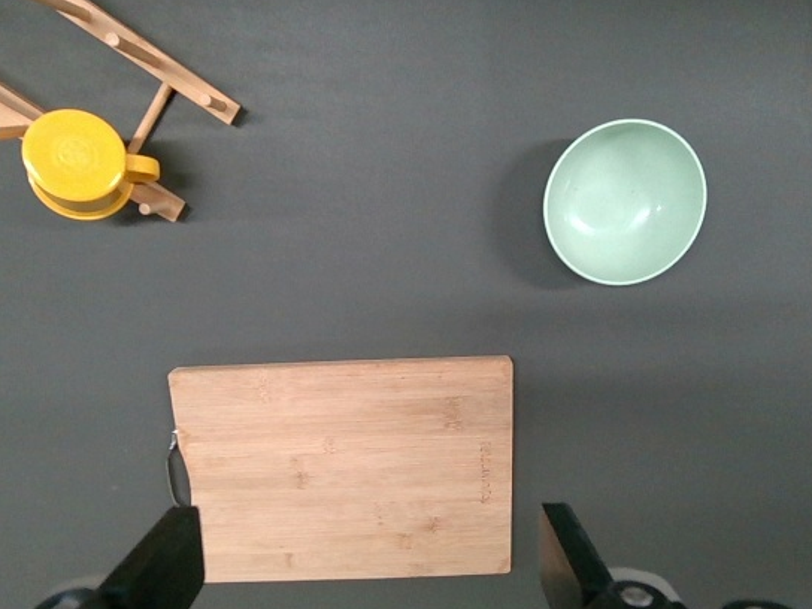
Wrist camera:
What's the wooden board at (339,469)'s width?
323 mm

